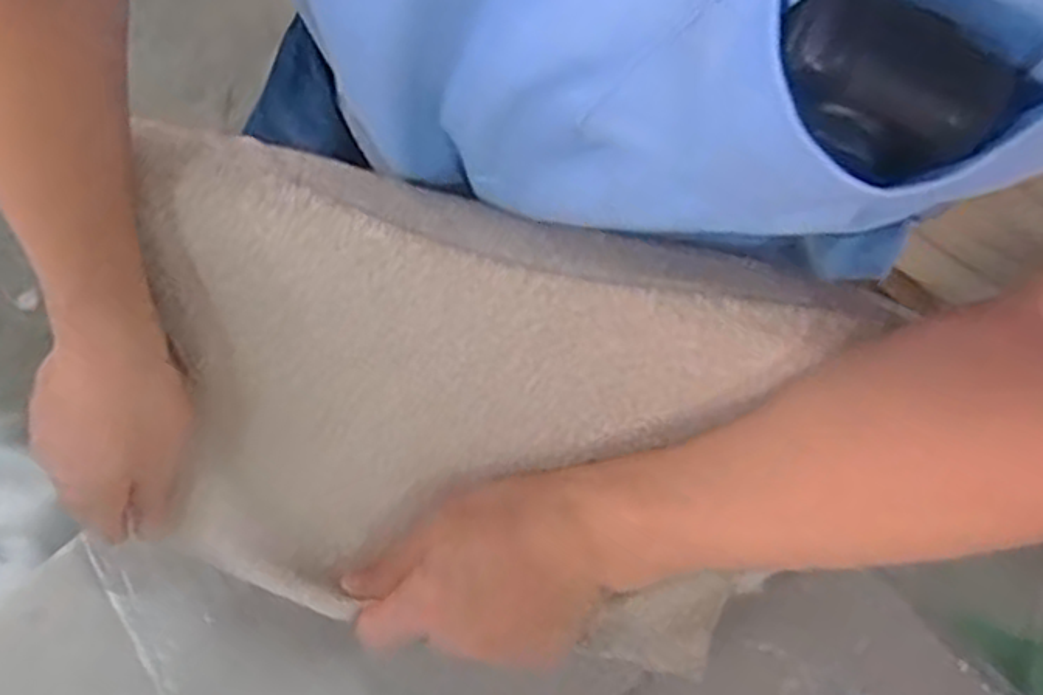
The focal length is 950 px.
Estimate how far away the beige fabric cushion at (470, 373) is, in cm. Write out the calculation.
Edge pixels: (133, 130), (904, 316)
True size ≈ 38.8 cm
Size in the image = √((904 − 133)² + (316 − 130)²) = 793 px
Depth = focal length × true size ÷ size in the image = 950 × 38.8 ÷ 793 = 46.5 cm
